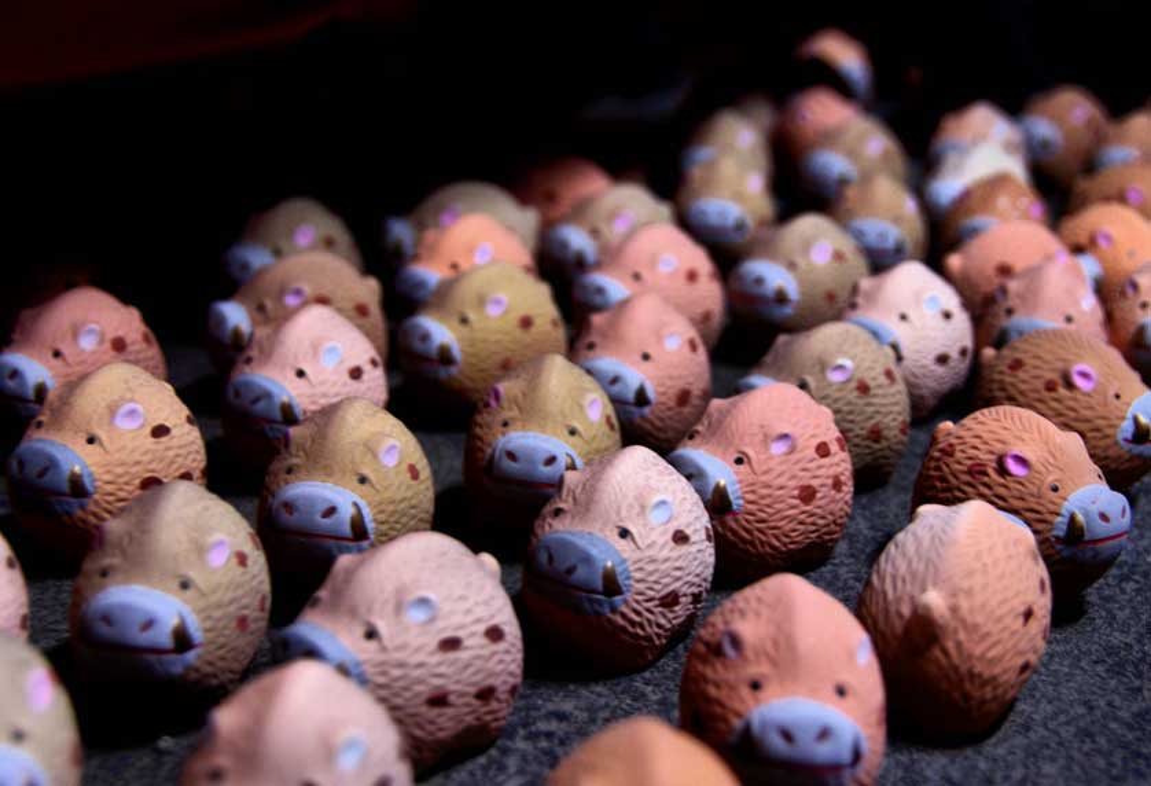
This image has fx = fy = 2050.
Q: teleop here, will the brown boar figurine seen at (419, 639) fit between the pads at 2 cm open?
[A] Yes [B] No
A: B
